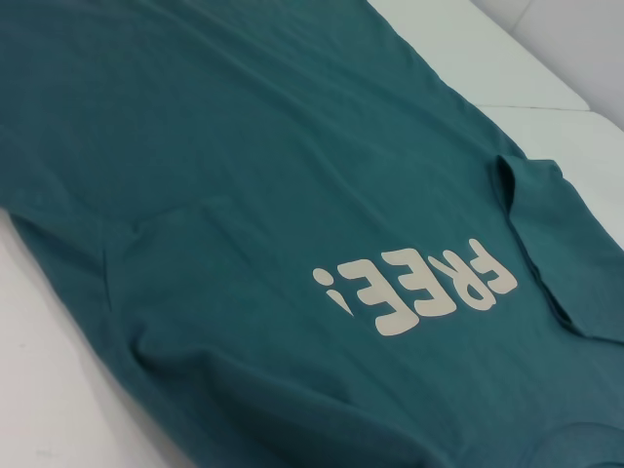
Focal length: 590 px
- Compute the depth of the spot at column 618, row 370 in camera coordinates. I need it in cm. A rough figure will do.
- Roughly 40 cm.
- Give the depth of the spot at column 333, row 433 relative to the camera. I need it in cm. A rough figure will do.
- Roughly 26 cm.
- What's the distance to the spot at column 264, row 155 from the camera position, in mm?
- Roughly 408 mm.
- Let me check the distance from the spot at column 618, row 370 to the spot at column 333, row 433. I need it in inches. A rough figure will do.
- Roughly 10 in.
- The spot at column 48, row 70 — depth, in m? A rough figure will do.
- Roughly 0.37 m.
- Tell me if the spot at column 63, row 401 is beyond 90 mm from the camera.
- Yes.
